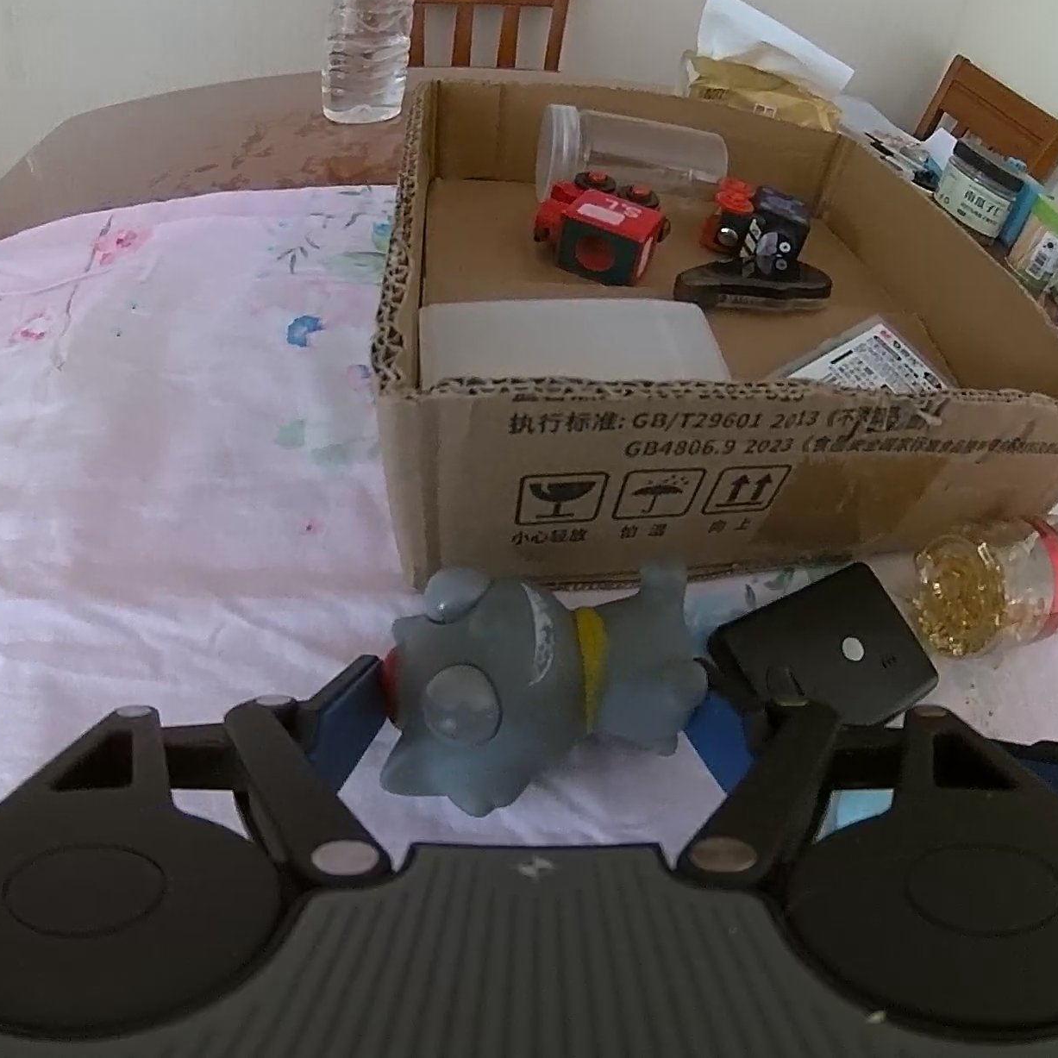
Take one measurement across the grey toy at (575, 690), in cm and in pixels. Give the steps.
True size ~ 6.6 cm
Edges: (389, 693), (705, 688)
Size in pixels = sqrt((705 - 389)**2 + (693 - 688)**2) = 316 px
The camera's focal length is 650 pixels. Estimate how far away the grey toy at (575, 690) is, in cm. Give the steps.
Depth = focal length * true size / size in pixels = 650 * 6.6 / 316 = 13.6 cm
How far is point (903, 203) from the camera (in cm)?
27.0
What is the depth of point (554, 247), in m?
0.271
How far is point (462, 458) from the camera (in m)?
0.131
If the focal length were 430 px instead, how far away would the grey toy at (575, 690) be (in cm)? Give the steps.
Depth = focal length * true size / size in pixels = 430 * 6.6 / 316 = 9.0 cm
